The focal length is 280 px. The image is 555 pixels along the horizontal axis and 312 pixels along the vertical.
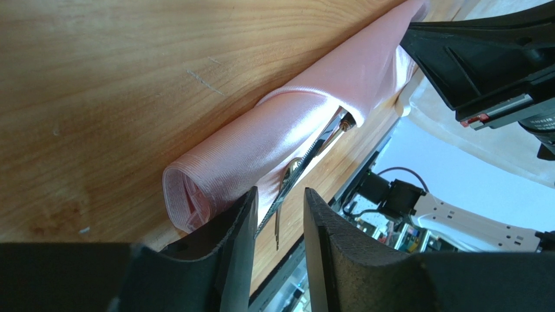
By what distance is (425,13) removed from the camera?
24.4 centimetres

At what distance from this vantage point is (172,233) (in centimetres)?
11.6

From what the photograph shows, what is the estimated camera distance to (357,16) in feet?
0.515

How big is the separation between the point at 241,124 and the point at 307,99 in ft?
0.115

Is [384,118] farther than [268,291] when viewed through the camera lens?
Yes

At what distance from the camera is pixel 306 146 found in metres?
0.154

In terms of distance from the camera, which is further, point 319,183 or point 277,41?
point 319,183

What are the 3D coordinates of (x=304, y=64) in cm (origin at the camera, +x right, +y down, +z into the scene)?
(1.1, -4.5, 13.5)

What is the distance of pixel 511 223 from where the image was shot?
73.6 cm

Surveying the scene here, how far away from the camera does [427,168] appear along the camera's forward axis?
2.811ft

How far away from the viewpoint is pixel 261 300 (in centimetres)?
41.3

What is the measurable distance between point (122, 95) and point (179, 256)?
40 mm

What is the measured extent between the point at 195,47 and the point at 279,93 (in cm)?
5.2

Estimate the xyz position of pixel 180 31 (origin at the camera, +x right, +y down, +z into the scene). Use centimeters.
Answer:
(-2.5, -3.2, 6.9)

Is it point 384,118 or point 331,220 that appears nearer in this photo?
point 331,220

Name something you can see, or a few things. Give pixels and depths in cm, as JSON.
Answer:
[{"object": "oblong case", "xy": [273, 140], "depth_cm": 11.3}, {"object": "utensils", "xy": [306, 159], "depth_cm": 16.5}]

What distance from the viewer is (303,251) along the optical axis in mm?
511

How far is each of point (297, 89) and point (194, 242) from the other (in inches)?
3.11
